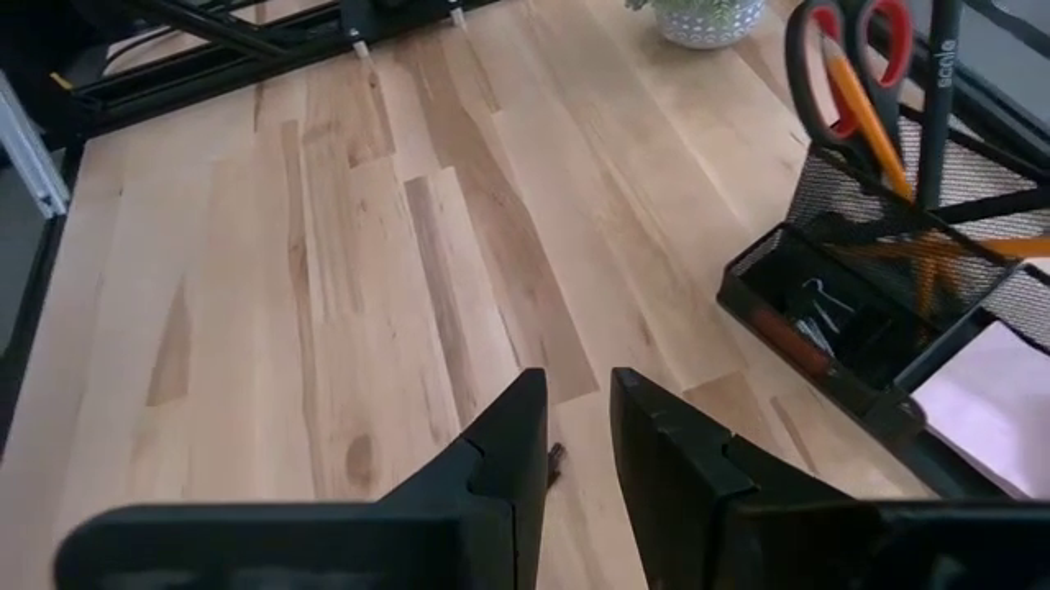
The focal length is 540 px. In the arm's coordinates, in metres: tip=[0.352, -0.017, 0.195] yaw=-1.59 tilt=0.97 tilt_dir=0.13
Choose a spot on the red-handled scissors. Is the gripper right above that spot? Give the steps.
Red-handled scissors: pixel (837, 133)
Spot straight below the gripper: (636, 548)
Error right in the picture ~ 0.119 m
Error up in the picture ~ 0.168 m
Picture right, in the arm's axes = (cos(yaw), sin(yaw)) = (cos(-1.59), sin(-1.59)) = (-0.019, -1.000)
Picture up, in the arm's axes = (-sin(yaw), cos(yaw)) = (1.000, -0.019)
Move = error right * picture right + error up * picture up = 0.119 * (-0.019, -1.000) + 0.168 * (1.000, -0.019) = (0.166, -0.122) m
Goal = tip + move = (0.352, -0.017) + (0.166, -0.122) = (0.518, -0.139) m
Length of the move = sqrt(0.166**2 + (-0.122)**2) = 0.206 m
Lined up (within 0.02 m)? 0.206 >= 0.02, so no
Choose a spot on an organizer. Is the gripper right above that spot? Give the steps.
Organizer: pixel (826, 289)
Spot straight below the gripper: (636, 548)
Error right in the picture ~ 0.123 m
Error up in the picture ~ 0.134 m
Picture right, in the arm's axes = (cos(yaw), sin(yaw)) = (cos(-1.59), sin(-1.59)) = (-0.019, -1.000)
Picture up, in the arm's axes = (-sin(yaw), cos(yaw)) = (1.000, -0.019)
Move = error right * picture right + error up * picture up = 0.123 * (-0.019, -1.000) + 0.134 * (1.000, -0.019) = (0.132, -0.126) m
Goal = tip + move = (0.352, -0.017) + (0.132, -0.126) = (0.484, -0.143) m
Length of the move = sqrt(0.132**2 + (-0.126)**2) = 0.182 m
Lined up (within 0.02 m)? 0.182 >= 0.02, so no
